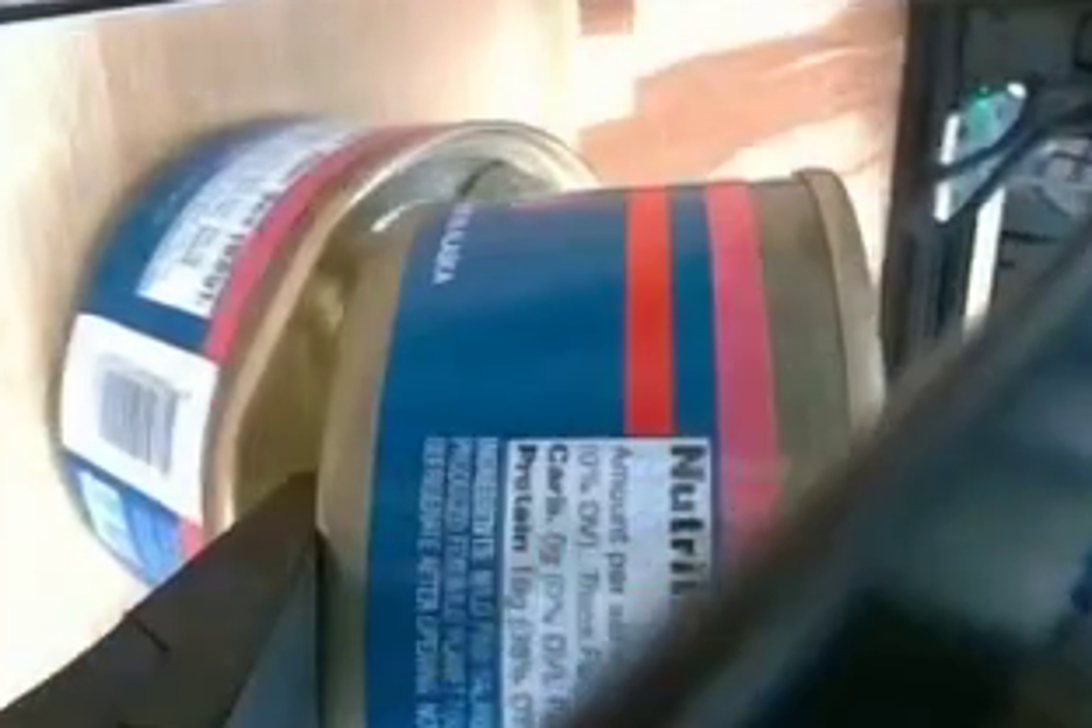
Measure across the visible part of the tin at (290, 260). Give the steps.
Physical size: about 6.8 cm
Edges: (73, 486), (421, 126)
Apparent size = sqrt((421 - 73)^2 + (486 - 126)^2) = 501 px
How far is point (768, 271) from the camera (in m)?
0.091
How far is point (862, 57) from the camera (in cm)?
46.5
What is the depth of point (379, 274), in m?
0.100
